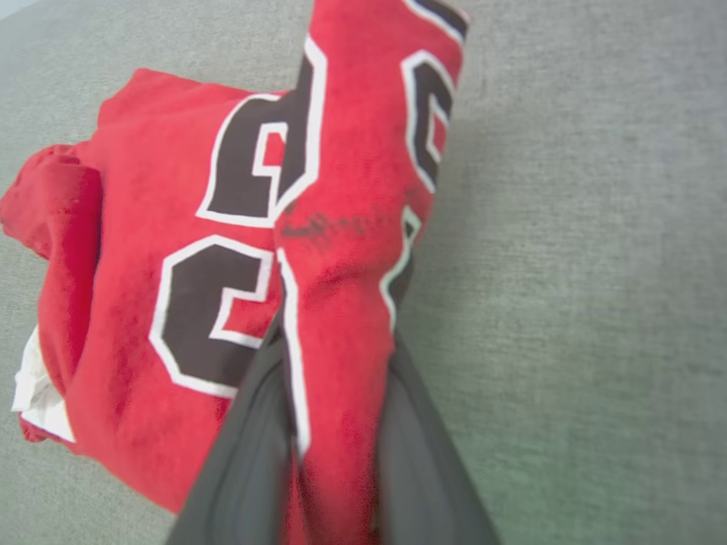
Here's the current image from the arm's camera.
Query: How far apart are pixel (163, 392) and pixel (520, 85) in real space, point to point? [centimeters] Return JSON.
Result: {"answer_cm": 15.7}
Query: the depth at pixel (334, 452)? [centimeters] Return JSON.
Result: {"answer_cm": 6.3}
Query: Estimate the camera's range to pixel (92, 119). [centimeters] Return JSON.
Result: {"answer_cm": 21.1}
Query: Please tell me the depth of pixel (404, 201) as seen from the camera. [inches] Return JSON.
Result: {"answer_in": 2.8}
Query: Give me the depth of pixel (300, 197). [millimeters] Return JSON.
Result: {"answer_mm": 65}
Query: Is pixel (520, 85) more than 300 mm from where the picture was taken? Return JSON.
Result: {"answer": false}
